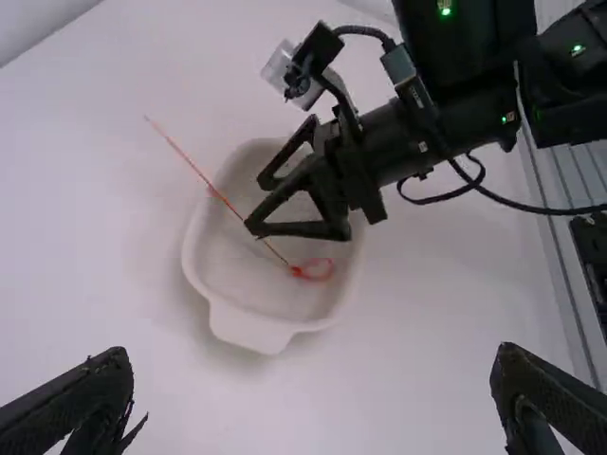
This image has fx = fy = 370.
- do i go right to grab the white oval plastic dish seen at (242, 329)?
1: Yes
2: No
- 2
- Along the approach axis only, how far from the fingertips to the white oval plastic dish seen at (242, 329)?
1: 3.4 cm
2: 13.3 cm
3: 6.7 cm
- 2
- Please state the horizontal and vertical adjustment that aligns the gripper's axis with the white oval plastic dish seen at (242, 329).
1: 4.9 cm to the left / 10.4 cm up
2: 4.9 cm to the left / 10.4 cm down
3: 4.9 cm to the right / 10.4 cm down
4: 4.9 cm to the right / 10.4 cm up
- 2
